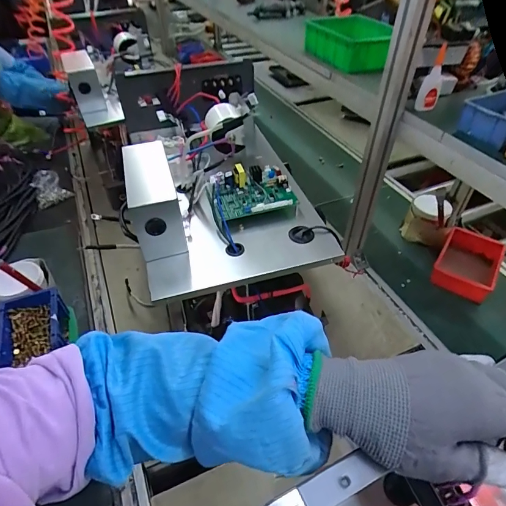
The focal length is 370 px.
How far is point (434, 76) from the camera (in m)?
0.696
